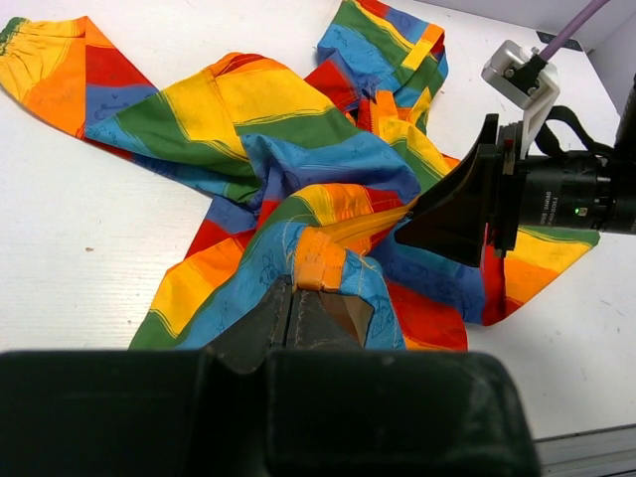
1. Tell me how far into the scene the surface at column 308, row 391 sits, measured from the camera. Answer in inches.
I'd say 1.3 in.
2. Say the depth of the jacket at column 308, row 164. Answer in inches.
14.8 in.
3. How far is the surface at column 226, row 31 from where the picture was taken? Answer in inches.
The surface at column 226, row 31 sits about 20.7 in away.
